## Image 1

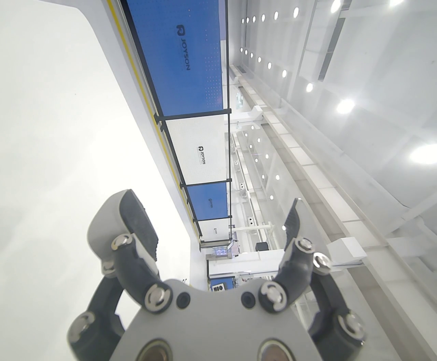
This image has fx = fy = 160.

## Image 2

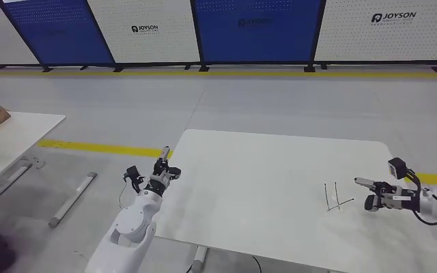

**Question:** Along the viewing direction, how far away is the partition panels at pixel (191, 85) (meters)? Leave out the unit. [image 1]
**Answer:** 1.55

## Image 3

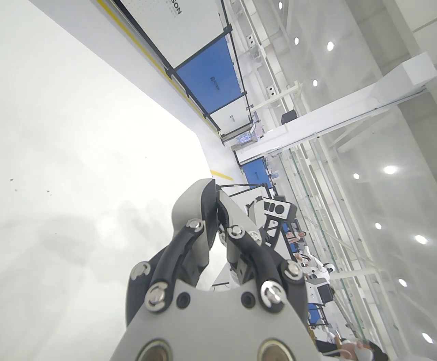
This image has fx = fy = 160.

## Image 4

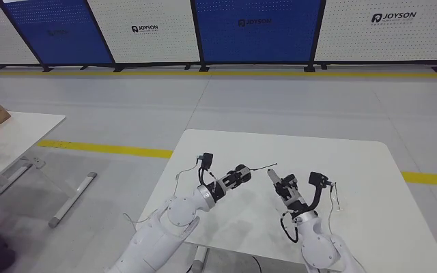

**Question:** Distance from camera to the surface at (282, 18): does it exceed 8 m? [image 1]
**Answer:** no

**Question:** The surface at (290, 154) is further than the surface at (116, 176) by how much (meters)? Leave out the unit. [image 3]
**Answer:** 4.17

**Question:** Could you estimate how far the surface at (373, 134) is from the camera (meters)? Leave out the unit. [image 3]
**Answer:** 2.56

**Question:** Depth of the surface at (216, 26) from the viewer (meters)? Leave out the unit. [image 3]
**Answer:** 1.70

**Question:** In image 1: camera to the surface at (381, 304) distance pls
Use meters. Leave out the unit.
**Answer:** 2.12

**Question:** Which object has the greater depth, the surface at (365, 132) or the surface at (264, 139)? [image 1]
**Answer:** surface at (264, 139)

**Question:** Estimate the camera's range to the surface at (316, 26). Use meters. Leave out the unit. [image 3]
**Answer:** 2.71

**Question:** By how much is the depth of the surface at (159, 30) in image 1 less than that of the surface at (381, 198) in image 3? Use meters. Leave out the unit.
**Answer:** 1.52

